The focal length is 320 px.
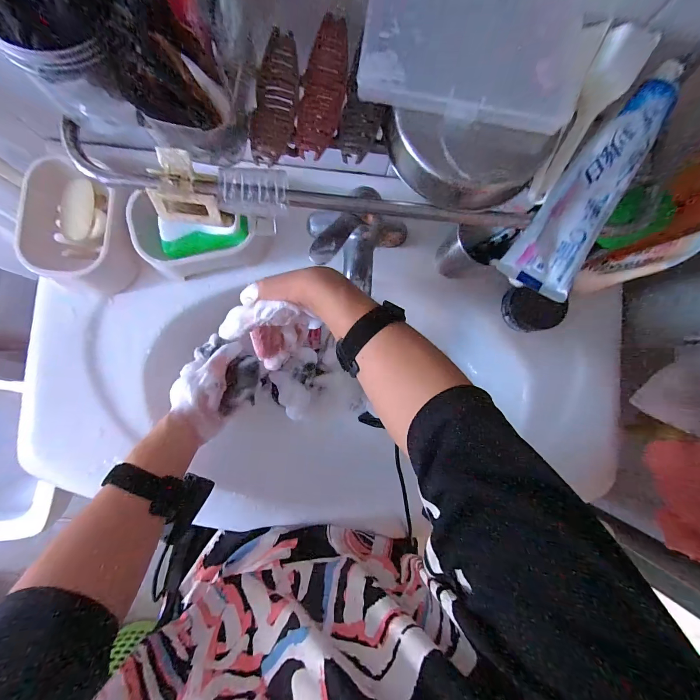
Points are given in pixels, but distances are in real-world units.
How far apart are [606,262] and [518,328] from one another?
127 millimetres

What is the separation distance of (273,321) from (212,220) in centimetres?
10.8

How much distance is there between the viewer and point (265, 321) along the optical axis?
33.2 cm

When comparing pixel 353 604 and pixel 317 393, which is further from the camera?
pixel 317 393

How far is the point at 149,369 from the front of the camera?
1.460 ft

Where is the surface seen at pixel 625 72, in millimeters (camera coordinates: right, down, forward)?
(197, -199, 233)

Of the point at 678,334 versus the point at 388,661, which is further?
the point at 678,334

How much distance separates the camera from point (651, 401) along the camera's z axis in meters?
0.47

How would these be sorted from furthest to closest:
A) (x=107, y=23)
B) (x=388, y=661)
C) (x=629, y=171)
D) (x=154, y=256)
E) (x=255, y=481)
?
(x=255, y=481), (x=154, y=256), (x=629, y=171), (x=388, y=661), (x=107, y=23)

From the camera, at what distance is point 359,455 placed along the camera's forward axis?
1.838 feet

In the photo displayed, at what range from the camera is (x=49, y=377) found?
1.383 ft

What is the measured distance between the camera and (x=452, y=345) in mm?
540

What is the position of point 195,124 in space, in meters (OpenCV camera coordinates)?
(-0.100, -0.146, 0.209)

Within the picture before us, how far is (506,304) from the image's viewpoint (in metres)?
0.47

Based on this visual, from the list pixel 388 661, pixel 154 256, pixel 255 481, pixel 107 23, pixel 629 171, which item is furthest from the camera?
pixel 255 481

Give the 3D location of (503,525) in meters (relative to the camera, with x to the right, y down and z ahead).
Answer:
(0.105, 0.120, 0.223)

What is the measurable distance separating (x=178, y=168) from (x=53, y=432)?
0.41 m

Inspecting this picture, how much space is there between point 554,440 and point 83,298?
686 mm

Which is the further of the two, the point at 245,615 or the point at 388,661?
the point at 245,615

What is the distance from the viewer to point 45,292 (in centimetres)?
41.8

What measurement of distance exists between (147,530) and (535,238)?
424mm

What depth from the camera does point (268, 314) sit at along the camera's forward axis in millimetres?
326

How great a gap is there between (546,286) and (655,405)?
379 millimetres
